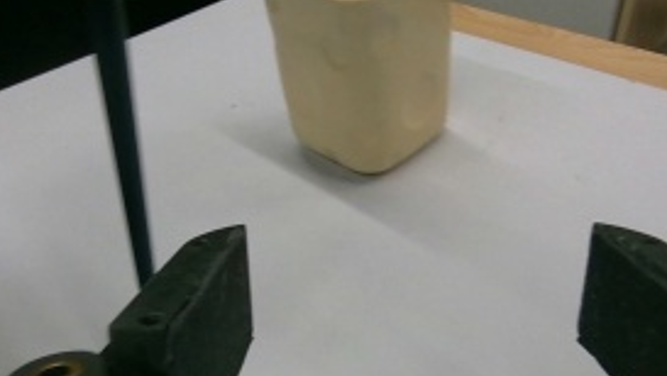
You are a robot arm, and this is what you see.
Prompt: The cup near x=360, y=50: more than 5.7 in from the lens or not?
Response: Yes

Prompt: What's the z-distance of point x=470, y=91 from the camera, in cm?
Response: 38.4 cm

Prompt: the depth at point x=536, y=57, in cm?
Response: 41.4 cm

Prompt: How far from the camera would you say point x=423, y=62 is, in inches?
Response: 11.4 in

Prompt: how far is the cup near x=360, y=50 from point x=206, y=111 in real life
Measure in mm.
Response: 180 mm

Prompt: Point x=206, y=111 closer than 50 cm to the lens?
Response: Yes

